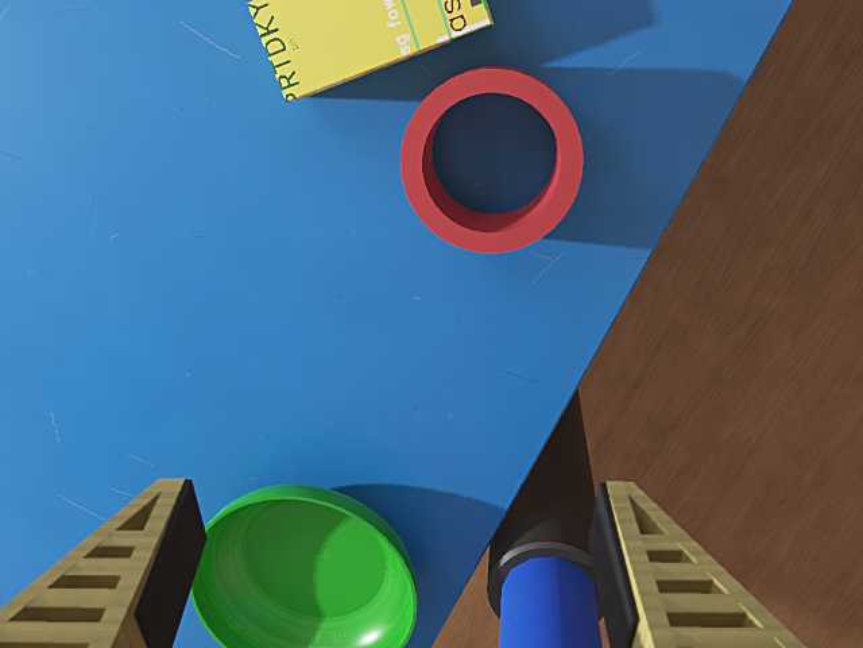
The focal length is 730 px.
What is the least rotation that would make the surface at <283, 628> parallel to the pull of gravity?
about 53 deg
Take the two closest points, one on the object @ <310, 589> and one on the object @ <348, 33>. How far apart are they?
about 0.256 m
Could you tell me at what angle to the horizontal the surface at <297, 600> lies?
about 0 deg
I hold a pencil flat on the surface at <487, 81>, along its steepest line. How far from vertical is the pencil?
about 90 deg
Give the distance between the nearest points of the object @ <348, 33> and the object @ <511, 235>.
about 0.018 m
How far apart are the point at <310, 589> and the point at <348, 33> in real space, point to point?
about 0.409 m
